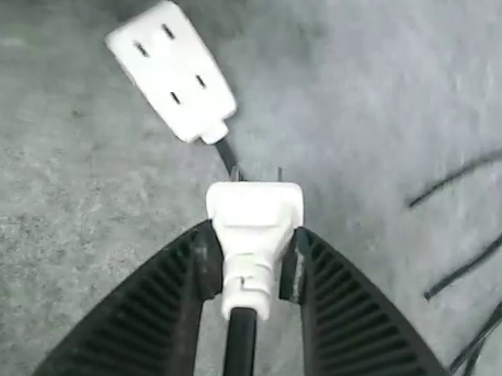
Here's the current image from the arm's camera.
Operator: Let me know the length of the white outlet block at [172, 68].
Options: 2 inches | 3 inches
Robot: 2 inches
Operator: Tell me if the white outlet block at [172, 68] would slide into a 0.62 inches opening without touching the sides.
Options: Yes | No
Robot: No
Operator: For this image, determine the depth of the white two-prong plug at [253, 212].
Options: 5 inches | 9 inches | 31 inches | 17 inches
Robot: 5 inches
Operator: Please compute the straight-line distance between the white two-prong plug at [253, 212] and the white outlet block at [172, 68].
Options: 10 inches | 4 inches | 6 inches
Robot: 4 inches
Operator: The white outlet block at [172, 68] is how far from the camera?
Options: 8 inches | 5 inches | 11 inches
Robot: 8 inches
